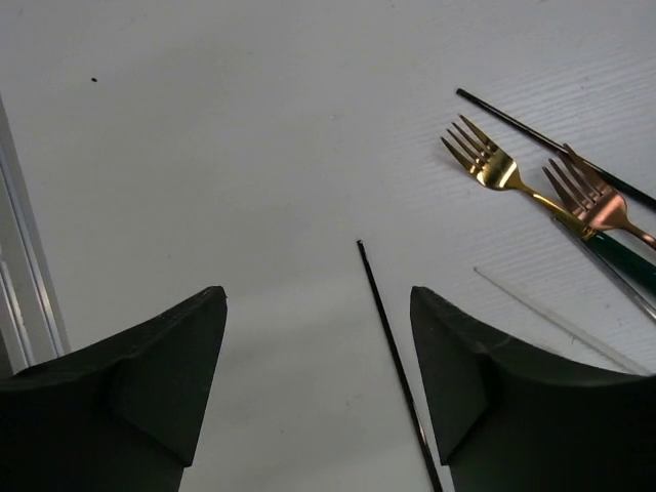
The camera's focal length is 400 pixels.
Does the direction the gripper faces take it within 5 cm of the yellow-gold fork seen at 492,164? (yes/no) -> no
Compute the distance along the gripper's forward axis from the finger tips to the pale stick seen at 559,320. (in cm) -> 4 cm
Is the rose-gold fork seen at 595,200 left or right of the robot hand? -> right
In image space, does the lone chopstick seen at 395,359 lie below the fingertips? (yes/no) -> yes
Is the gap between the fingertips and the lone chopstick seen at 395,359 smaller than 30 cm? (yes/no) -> yes
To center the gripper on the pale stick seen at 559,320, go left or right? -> right
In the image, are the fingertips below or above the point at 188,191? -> below
